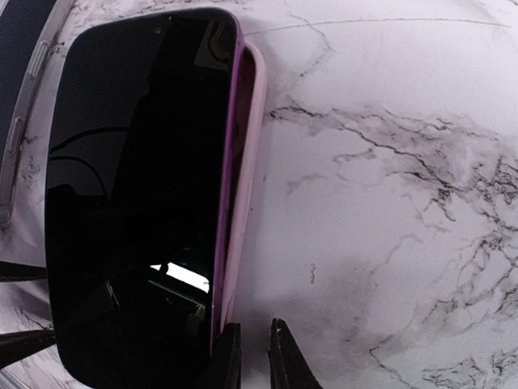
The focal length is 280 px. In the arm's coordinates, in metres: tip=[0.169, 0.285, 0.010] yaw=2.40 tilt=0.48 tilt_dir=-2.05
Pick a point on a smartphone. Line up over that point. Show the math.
Smartphone: at (139, 169)
Where the gripper would land: (256, 331)
Offset right in the image ≈ -0.032 m
Offset up in the image ≈ 0.059 m
Image right, in the arm's axes = (cos(yaw), sin(yaw)) = (cos(2.40), sin(2.40)) = (-0.737, 0.675)
Image up, in the arm's axes = (-sin(yaw), cos(yaw)) = (-0.675, -0.737)
Move = offset right × image right + offset up × image up = -0.032 × (-0.737, 0.675) + 0.059 × (-0.675, -0.737) = (-0.016, -0.065) m
Goal = tip + move = (0.169, 0.285) + (-0.016, -0.065) = (0.153, 0.220) m
Distance to move = √((-0.016)² + (-0.065)²) = 0.067 m
Lined up already (within 0.02 m)? 0.067 ≥ 0.02, so no
